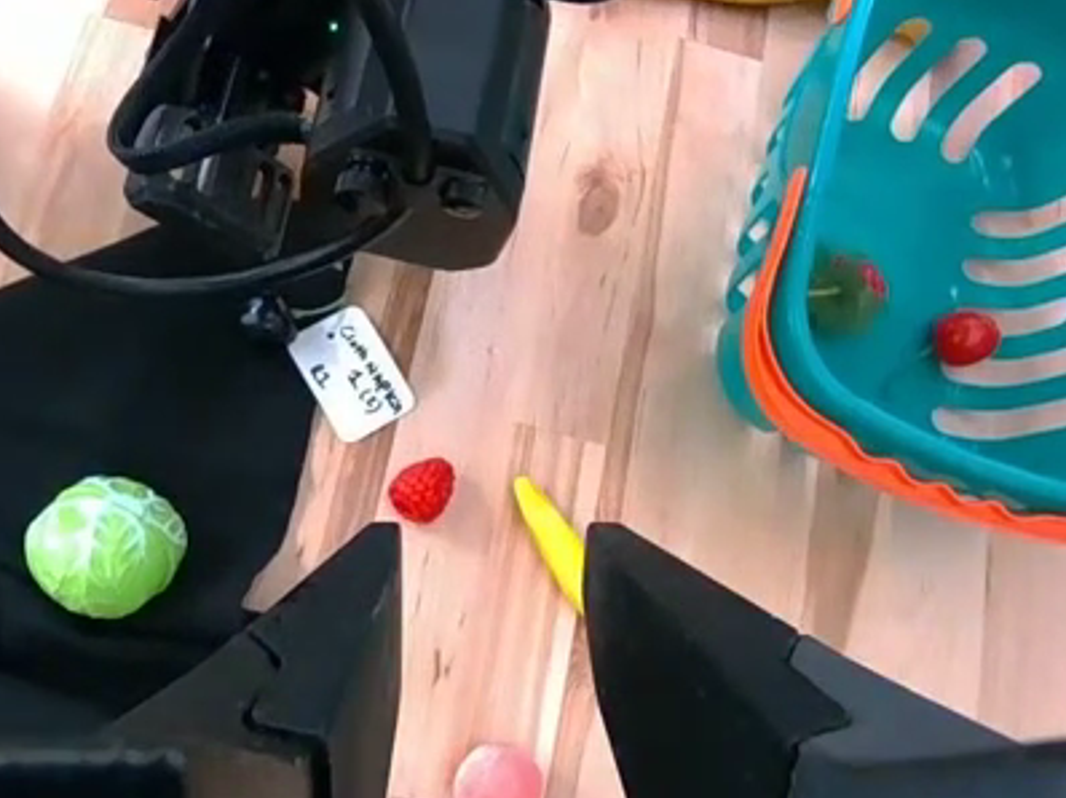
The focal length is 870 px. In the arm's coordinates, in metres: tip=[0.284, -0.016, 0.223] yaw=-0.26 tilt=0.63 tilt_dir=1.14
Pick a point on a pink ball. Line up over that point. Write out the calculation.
Pink ball: pixel (499, 791)
Going straight down, the gripper lands at: (384, 627)
Gap right in the picture ≈ 0.041 m
Gap up in the picture ≈ -0.058 m
Picture right, in the arm's axes = (cos(yaw), sin(yaw)) = (cos(-0.26), sin(-0.26)) = (0.966, -0.257)
Picture up, in the arm's axes = (-sin(yaw), cos(yaw)) = (0.257, 0.966)
Move = gap right × picture right + gap up × picture up = 0.041 × (0.966, -0.257) + (-0.058) × (0.257, 0.966) = (0.025, -0.067) m
New position = tip + move = (0.284, -0.016) + (0.025, -0.067) = (0.309, -0.083) m
Distance to move = √(0.025² + (-0.067)²) = 0.072 m
Lined up to begin with (within 0.02 m)? 0.072 ≥ 0.02, so no
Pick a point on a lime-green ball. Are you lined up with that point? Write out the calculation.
Lime-green ball: pixel (105, 547)
Going straight down, the gripper lands at: (384, 627)
Gap right in the picture ≈ -0.097 m
Gap up in the picture ≈ 0.025 m
Picture right, in the arm's axes = (cos(yaw), sin(yaw)) = (cos(-0.26), sin(-0.26)) = (0.966, -0.257)
Picture up, in the arm's axes = (-sin(yaw), cos(yaw)) = (0.257, 0.966)
Move = gap right × picture right + gap up × picture up = -0.097 × (0.966, -0.257) + 0.025 × (0.257, 0.966) = (-0.087, 0.049) m
New position = tip + move = (0.284, -0.016) + (-0.087, 0.049) = (0.197, 0.033) m
Distance to move = √((-0.087)² + 0.049²) = 0.100 m
Lined up (within 0.02 m)? 0.100 ≥ 0.02, so no
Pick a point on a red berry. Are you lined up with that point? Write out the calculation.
Red berry: pixel (421, 486)
Going straight down, the gripper lands at: (384, 627)
Gap right in the picture ≈ 0.013 m
Gap up in the picture ≈ 0.053 m
Picture right, in the arm's axes = (cos(yaw), sin(yaw)) = (cos(-0.26), sin(-0.26)) = (0.966, -0.257)
Picture up, in the arm's axes = (-sin(yaw), cos(yaw)) = (0.257, 0.966)
Move = gap right × picture right + gap up × picture up = 0.013 × (0.966, -0.257) + 0.053 × (0.257, 0.966) = (0.026, 0.048) m
New position = tip + move = (0.284, -0.016) + (0.026, 0.048) = (0.310, 0.032) m
Distance to move = √(0.026² + 0.048²) = 0.055 m
Lined up (within 0.02 m)? 0.055 ≥ 0.02, so no
